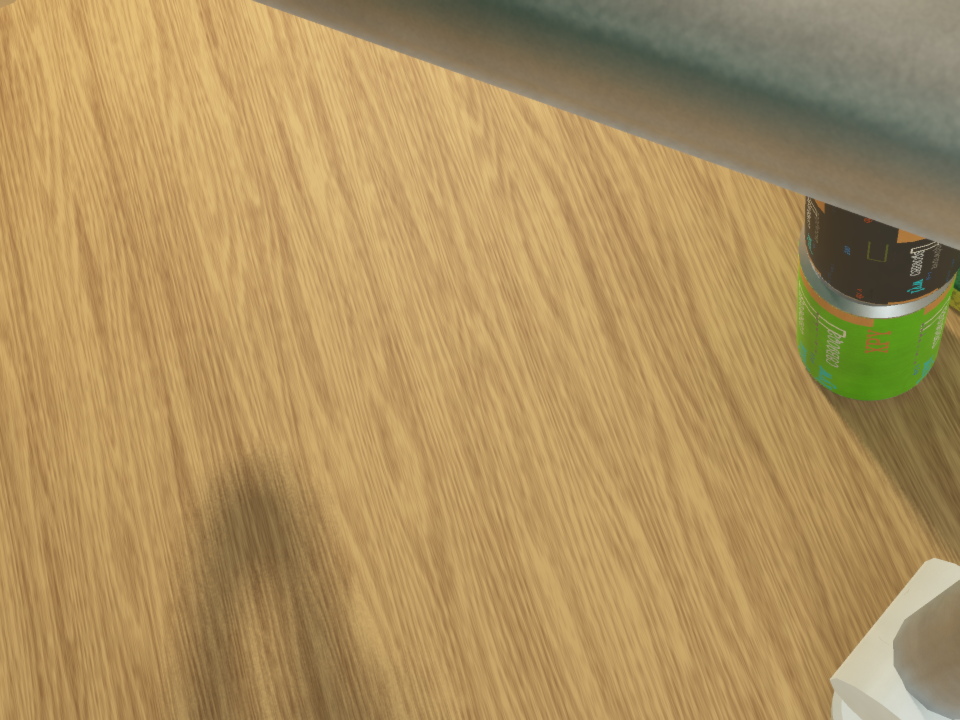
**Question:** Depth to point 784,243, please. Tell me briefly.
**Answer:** Roughly 79.6 cm from the viewpoint.

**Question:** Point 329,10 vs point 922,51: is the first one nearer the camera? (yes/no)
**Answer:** no

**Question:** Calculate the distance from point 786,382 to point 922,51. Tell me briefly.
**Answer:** ~57.0 cm

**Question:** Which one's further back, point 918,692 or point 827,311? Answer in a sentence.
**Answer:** Point 827,311 lies farther out.

